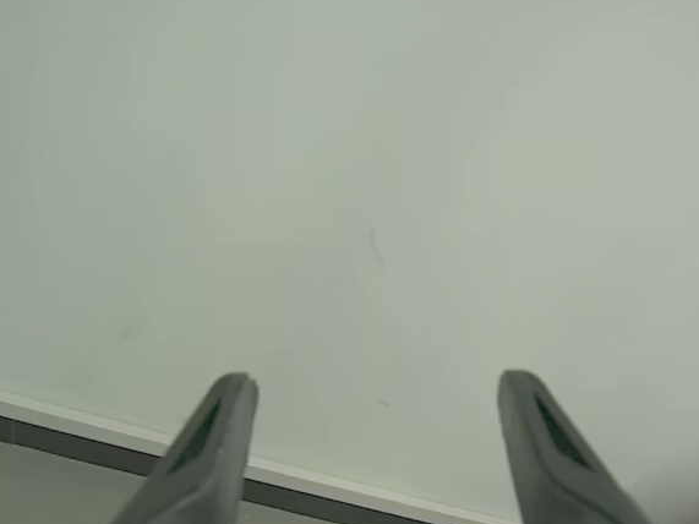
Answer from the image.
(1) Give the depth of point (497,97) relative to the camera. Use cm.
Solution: Around 51.1cm.
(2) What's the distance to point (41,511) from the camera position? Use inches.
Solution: Around 24.0in.
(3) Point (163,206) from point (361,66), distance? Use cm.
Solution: Around 21.4cm.
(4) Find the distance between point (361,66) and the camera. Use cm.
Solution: Around 50.5cm.
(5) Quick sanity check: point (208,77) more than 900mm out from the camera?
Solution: Nope.
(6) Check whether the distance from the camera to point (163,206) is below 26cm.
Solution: Nope.
